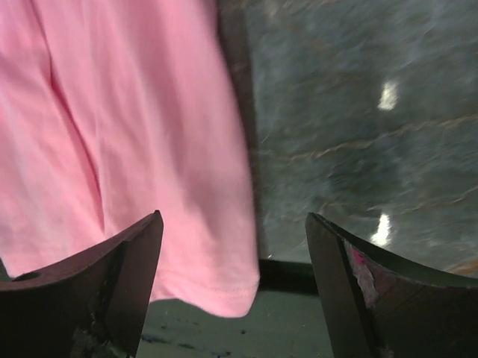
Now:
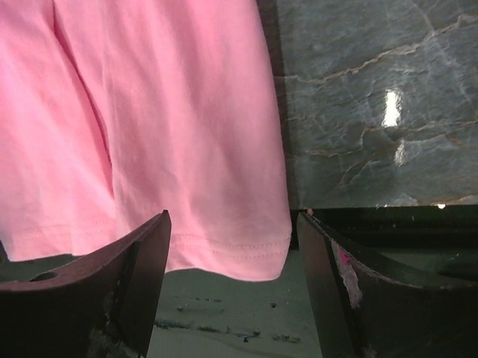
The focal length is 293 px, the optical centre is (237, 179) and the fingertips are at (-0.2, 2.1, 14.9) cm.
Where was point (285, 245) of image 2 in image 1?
[253, 289]
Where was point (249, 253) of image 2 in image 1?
[222, 294]
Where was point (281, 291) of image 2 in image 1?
[249, 323]
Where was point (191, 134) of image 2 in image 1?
[174, 193]
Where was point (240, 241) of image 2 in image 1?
[215, 284]
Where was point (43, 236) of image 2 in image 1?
[40, 256]
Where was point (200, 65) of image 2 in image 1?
[184, 137]
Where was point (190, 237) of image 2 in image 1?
[172, 273]
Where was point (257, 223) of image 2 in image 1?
[229, 271]
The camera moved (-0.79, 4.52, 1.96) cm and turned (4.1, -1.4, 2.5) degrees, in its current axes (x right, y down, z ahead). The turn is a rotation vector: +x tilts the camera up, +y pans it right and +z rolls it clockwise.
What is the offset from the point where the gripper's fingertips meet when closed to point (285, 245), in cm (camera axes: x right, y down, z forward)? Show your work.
In image 1: (253, 289)
Lens distortion: small
With the camera's turn undone = (253, 289) rotated by (-4.1, 1.4, -2.5) degrees = (266, 313)
Parallax in y = 313 - 245 = 68 px
Pixels from centre = 313 - 179 = 134 px
Depth = (focal length × move down - pixels from centre × move ahead) / parallax = (293 × 4.52 - 134 × 1.96) / 68 = (1324.36 - 262.64) / 68 = 1061.72 / 68 = 15.6 cm
Right of the camera = (x - centre x) × depth / focal length = (285 - 237) × 15.6 / 293 = 2.6 cm
Down from the camera = (y - centre y) × depth / focal length = (245 - 179) × 15.6 / 293 = 3.5 cm
Offset = (right, down, depth) - fingertips = (2.6, 3.5, 15.6) - (-0.2, 2.1, 14.9) = (2.8, 1.4, 0.7) cm
Would the fingertips close on that exact spot? maybe
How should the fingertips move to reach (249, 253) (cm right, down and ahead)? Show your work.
In image 1: (222, 294)
Lens distortion: small
With the camera's turn undone = (222, 294) rotated by (-4.1, 1.4, -2.5) degrees = (234, 319)
Parallax in y = 319 - 253 = 66 px
Pixels from centre = 319 - 179 = 140 px
Depth = (focal length × move down - pixels from centre × move ahead) / parallax = (293 × 4.52 - 140 × 1.96) / 66 = (1324.36 - 274.4) / 66 = 1049.96 / 66 = 15.9 cm
Right of the camera = (x - centre x) × depth / focal length = (249 - 237) × 15.9 / 293 = 0.7 cm
Down from the camera = (y - centre y) × depth / focal length = (253 - 179) × 15.9 / 293 = 4.0 cm
Offset = (right, down, depth) - fingertips = (0.7, 4.0, 15.9) - (-0.2, 2.1, 14.9) = (0.9, 1.9, 1.0) cm
Would the fingertips close on that exact spot? no
